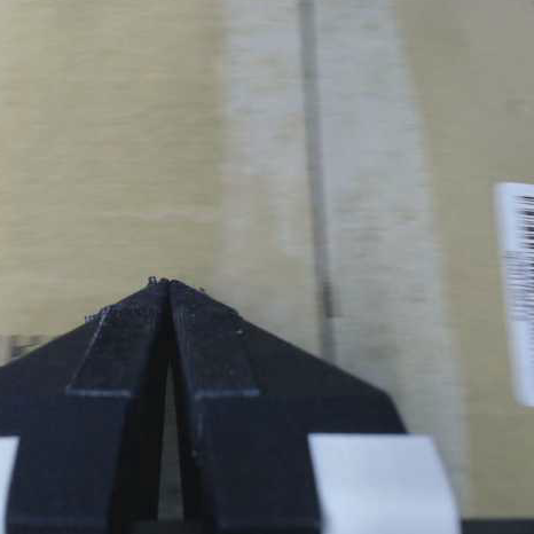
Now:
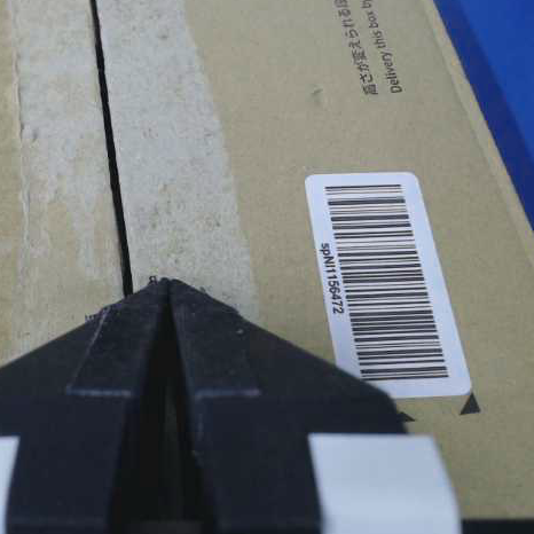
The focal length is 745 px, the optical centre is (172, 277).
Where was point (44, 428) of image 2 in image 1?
on the gripper
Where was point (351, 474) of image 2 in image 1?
on the gripper
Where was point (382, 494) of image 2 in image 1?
on the gripper
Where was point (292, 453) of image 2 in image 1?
on the gripper
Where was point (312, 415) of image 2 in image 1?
on the gripper
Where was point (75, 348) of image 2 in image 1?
on the gripper
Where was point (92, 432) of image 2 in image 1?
on the gripper
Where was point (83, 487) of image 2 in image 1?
on the gripper
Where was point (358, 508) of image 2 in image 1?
on the gripper
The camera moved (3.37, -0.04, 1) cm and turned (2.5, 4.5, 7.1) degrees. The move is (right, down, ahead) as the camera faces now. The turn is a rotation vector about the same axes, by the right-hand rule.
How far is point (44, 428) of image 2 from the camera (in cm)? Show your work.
In image 1: it moves with the camera, so can't triangulate
Depth by eye ≈ 8.9 cm
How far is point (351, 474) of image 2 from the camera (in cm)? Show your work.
In image 1: it moves with the camera, so can't triangulate
Depth by eye ≈ 7.9 cm
